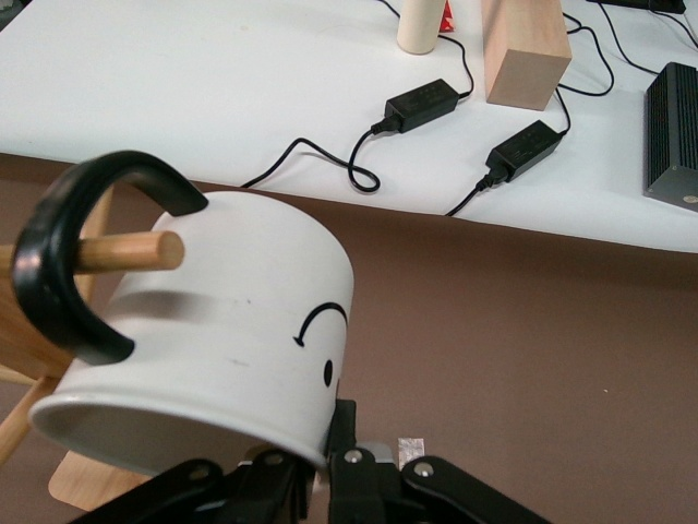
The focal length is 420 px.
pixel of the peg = (125, 251)
